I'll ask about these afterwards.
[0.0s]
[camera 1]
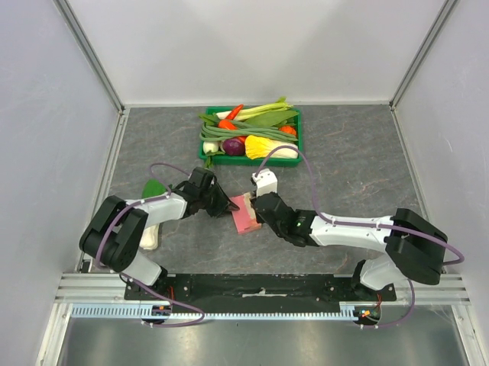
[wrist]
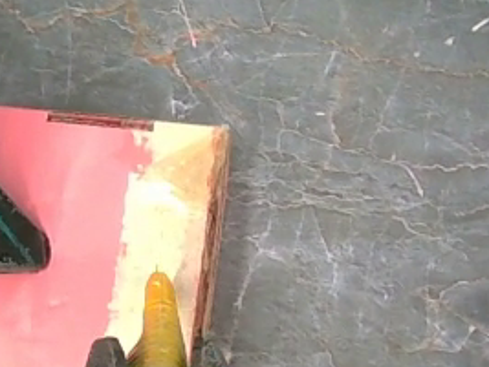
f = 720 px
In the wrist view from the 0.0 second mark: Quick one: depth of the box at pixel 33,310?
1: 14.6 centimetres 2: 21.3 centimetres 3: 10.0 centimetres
2: 21.3 centimetres
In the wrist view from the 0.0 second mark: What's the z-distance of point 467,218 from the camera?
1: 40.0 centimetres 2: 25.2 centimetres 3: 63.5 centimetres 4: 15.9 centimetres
2: 25.2 centimetres
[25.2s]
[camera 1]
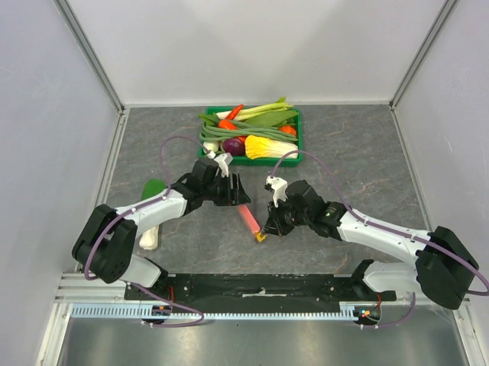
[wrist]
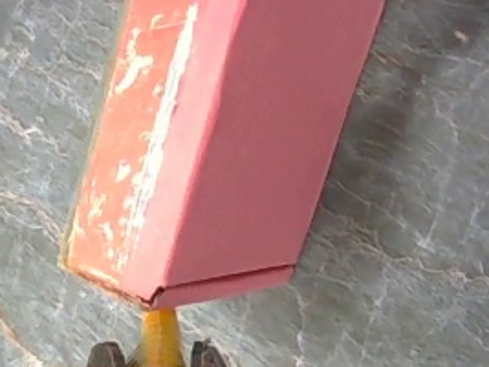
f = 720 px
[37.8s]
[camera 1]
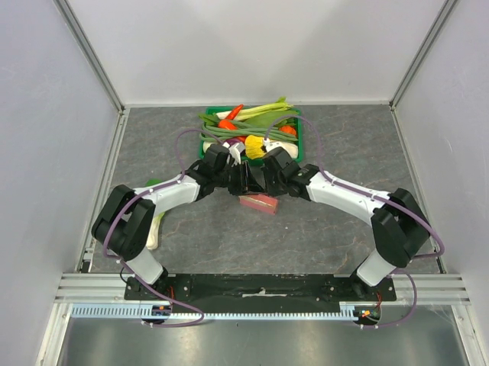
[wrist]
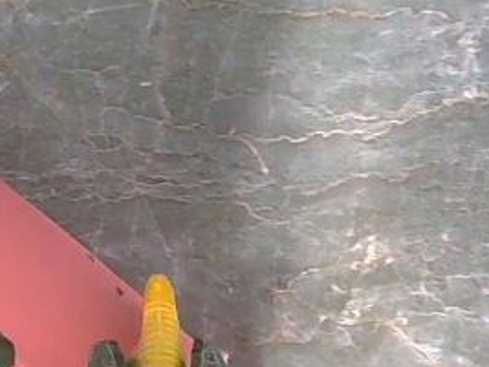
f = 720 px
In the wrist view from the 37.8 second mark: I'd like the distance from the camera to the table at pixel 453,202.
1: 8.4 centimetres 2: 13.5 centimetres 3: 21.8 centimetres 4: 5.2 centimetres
3: 21.8 centimetres
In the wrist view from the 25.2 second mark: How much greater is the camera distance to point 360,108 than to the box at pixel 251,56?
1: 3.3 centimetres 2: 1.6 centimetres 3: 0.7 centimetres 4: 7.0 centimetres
4: 7.0 centimetres
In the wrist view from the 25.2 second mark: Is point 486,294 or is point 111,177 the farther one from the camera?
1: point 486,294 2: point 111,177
1: point 486,294
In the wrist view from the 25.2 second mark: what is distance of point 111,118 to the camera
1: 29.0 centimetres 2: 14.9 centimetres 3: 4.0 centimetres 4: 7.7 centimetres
2: 14.9 centimetres
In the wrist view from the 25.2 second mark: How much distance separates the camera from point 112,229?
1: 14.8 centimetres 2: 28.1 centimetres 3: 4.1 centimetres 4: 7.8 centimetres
1: 14.8 centimetres
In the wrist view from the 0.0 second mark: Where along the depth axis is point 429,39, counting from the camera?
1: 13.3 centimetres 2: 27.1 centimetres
2: 27.1 centimetres
